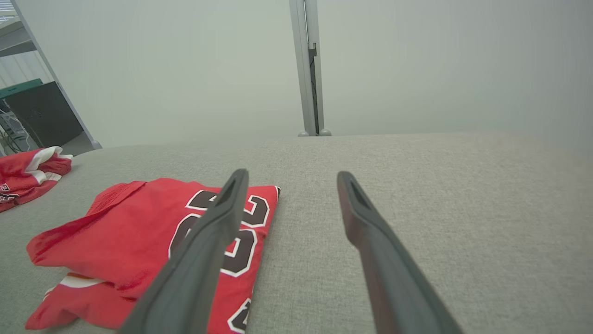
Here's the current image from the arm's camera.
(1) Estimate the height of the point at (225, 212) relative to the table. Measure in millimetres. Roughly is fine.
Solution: Its height is 131 mm.
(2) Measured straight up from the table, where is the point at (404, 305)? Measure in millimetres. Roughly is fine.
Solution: It's 121 mm up.
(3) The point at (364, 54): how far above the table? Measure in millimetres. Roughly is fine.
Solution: Its height is 90 mm.
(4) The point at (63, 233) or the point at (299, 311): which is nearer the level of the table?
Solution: It's the point at (299, 311).
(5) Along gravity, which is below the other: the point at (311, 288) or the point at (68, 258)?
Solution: It's the point at (311, 288).
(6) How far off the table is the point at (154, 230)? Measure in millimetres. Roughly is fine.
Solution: Its height is 33 mm.
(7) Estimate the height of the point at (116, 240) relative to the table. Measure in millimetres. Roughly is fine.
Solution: Its height is 31 mm.
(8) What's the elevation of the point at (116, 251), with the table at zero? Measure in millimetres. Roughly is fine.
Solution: Its height is 30 mm.
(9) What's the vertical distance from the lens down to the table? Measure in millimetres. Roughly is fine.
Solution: The camera is at 184 mm.
